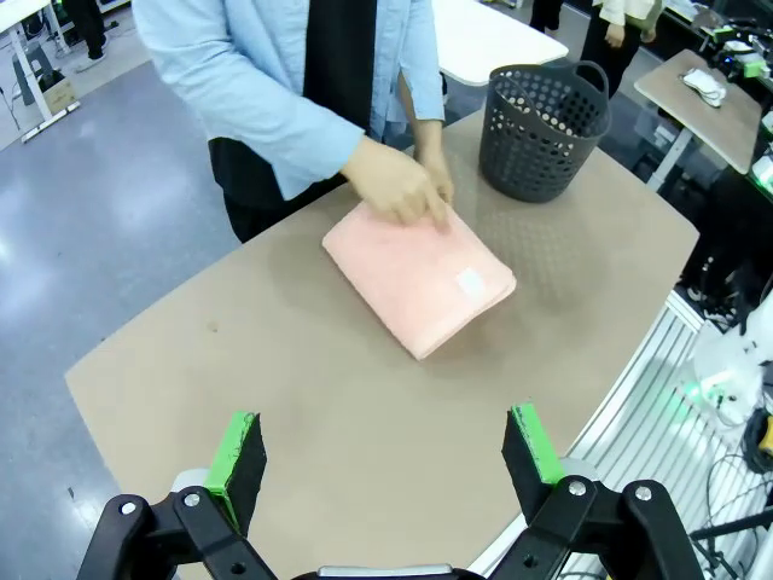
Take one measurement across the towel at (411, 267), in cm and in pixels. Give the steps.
Actual size ≈ 19.7 cm
Edge pixels: (368, 304), (465, 223)
Size in pixels = √((465 - 368)² + (304 - 223)²) = 126 px
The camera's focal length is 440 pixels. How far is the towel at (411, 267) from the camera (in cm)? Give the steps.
Depth = focal length · actual size / size in pixels = 440 · 19.7 / 126 = 68.8 cm
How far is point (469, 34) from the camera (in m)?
1.252
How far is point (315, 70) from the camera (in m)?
0.612
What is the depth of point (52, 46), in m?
2.877
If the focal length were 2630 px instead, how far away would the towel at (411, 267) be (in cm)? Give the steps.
Depth = focal length · actual size / size in pixels = 2630 · 19.7 / 126 = 411.2 cm
